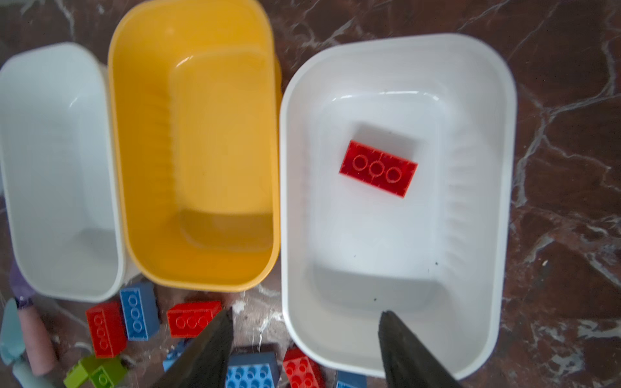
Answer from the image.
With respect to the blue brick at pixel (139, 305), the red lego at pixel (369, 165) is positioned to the right in the frame.
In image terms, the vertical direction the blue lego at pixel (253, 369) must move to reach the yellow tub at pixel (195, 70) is up.
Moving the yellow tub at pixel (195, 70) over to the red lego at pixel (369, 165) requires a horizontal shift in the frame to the right.
